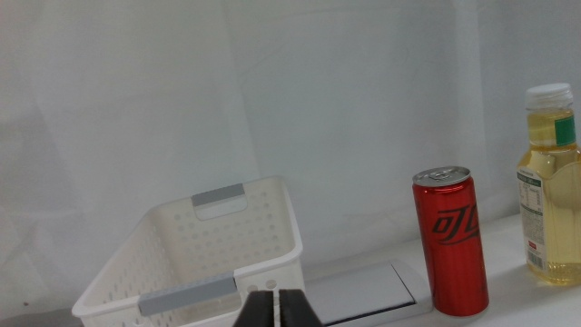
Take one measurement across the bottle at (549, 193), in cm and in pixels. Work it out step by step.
Actual span ~ 20.9 cm
Endpoints: (549, 84), (549, 282)
Apparent span = 282 - 84 = 198 px
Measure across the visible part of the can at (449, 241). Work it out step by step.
Actual span ~ 5.3 cm
Endpoints: (423, 246), (479, 237)
Apparent span = sqrt((479 - 423)**2 + (246 - 237)**2) = 57 px
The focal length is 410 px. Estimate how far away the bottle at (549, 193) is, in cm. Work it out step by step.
Distance from the camera = focal length * actual span / apparent span = 410 * 20.9 / 198 = 43.3 cm
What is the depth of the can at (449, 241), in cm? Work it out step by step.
Distance from the camera = focal length * actual span / apparent span = 410 * 5.3 / 57 = 38.1 cm
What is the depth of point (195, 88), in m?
0.533
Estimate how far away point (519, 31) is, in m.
0.534
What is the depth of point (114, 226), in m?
0.588
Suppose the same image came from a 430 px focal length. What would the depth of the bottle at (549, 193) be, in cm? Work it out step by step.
Distance from the camera = focal length * actual span / apparent span = 430 * 20.9 / 198 = 45.4 cm
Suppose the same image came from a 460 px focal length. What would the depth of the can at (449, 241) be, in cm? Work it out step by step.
Distance from the camera = focal length * actual span / apparent span = 460 * 5.3 / 57 = 42.8 cm
